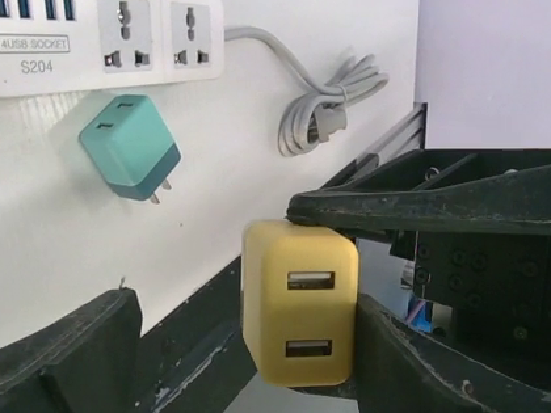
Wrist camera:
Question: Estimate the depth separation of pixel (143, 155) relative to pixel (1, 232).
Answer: Measured from the camera, pixel (143, 155) sits behind pixel (1, 232) by 40 mm.

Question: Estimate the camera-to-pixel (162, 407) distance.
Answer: Looking through the camera, pixel (162, 407) is about 370 mm away.

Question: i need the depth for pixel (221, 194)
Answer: Pixel (221, 194) lies at roughly 395 mm from the camera.

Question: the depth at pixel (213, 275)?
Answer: Along the camera's viewing axis, pixel (213, 275) is 404 mm out.

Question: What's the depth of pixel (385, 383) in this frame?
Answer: From where the picture was taken, pixel (385, 383) is about 101 mm away.

